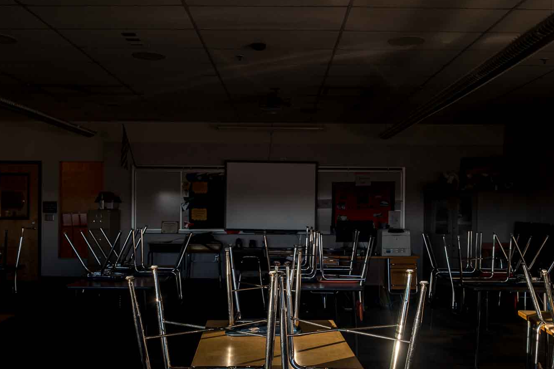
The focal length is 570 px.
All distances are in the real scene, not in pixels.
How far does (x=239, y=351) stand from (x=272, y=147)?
304 inches

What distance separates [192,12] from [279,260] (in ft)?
10.7

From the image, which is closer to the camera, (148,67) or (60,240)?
(148,67)

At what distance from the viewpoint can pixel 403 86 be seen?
6.71 metres

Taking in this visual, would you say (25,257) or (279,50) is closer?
(279,50)

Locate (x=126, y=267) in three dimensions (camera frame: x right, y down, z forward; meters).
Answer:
(-1.43, 0.79, 5.43)

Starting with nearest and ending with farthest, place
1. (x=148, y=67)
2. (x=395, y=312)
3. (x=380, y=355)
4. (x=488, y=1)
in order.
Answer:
(x=488, y=1) → (x=380, y=355) → (x=148, y=67) → (x=395, y=312)

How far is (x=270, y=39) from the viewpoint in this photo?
15.9ft

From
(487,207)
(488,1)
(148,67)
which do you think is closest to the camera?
(488,1)

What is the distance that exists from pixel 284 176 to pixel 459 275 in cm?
478

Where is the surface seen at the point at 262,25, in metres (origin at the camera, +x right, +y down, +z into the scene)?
(-0.11, -1.23, 4.50)

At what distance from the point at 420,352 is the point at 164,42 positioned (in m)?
3.48

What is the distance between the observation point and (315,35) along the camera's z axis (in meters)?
4.73

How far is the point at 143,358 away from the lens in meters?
1.79

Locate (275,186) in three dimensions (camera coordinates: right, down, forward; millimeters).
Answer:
(-31, 38, 9647)

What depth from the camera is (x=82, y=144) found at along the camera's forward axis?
9.75 metres

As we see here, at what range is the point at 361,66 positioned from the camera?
5.77 m

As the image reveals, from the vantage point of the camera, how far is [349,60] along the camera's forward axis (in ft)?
18.1

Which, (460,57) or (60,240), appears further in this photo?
(60,240)

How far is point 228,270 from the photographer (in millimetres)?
2525

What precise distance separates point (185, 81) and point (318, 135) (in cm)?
367

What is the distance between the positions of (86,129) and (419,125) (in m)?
5.38

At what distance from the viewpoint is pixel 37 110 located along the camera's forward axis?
8054 millimetres
